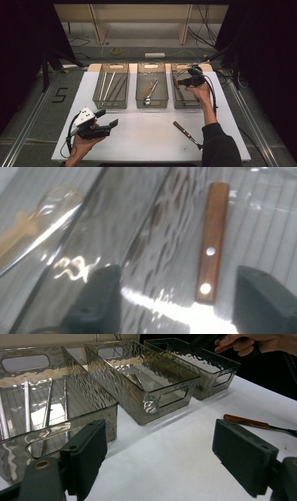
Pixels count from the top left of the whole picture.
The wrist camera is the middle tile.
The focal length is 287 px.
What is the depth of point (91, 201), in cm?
16.2
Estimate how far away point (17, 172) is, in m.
0.28
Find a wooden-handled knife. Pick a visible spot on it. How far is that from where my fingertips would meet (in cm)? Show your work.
Where the fingertips would meet: at (174, 285), depth ≈ 11.2 cm
Wooden-handled knife: at (212, 242), depth ≈ 20.1 cm
Ahead = object depth - fingertip depth = 20.1 - 11.2 = 8.9 cm
Right of the fingertips ≈ 3.3 cm
Down from the fingertips ≈ -2.5 cm
Distance = sqrt(ahead^2 + right^2 + down^2) = sqrt(8.9^2 + 3.3^2 + (-2.5)^2) = 9.8 cm
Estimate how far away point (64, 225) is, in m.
0.25
